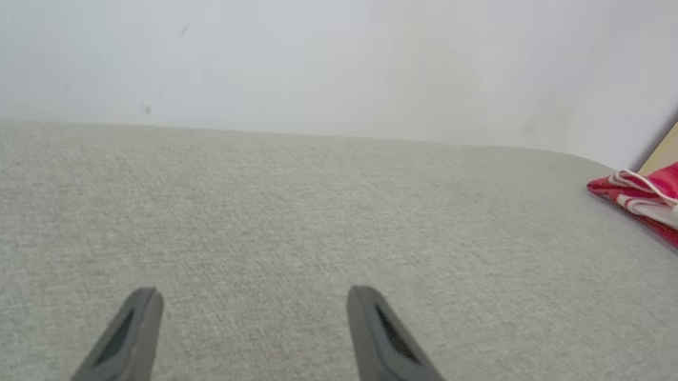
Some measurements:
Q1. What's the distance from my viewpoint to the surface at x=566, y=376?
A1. 18.7 cm

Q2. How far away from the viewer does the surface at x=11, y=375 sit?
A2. 10.2 cm

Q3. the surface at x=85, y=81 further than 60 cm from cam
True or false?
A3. false

